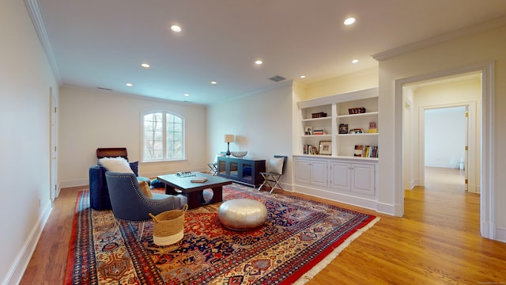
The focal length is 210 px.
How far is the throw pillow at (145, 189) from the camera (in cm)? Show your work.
Edges: (141, 180), (149, 197)
Physical size ≈ 24.5 cm
Size in pixels = √((149 - 141)² + (197 - 180)²) = 19 px
Depth = focal length · physical size / size in pixels = 210 · 24.5 / 19 = 270.8 cm
